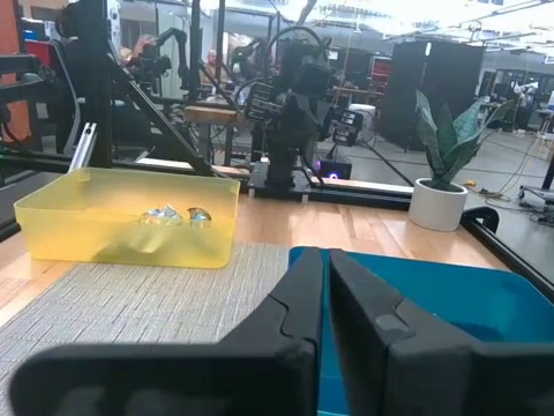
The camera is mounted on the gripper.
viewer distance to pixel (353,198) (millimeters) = 772
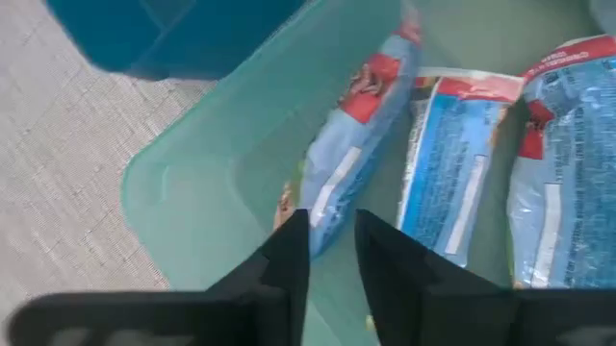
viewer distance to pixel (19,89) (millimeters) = 222
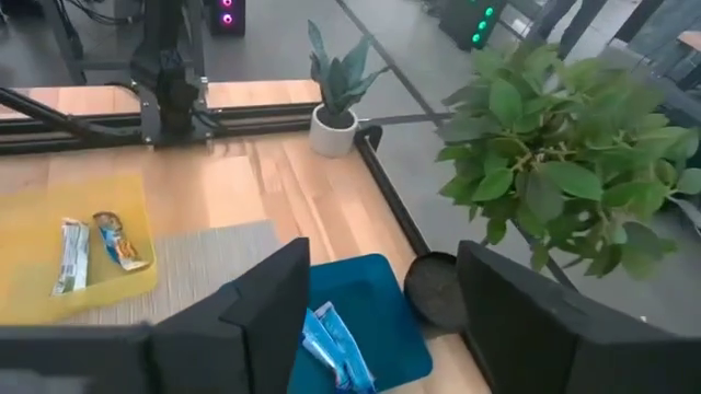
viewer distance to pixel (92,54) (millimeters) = 1780
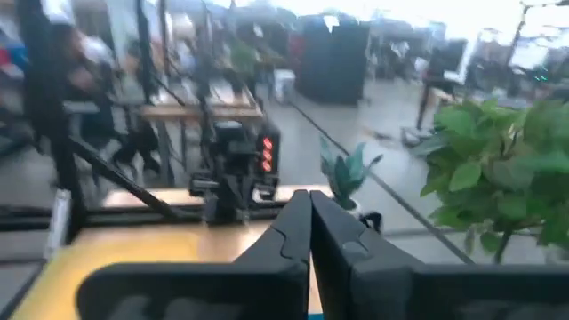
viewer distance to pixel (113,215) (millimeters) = 750
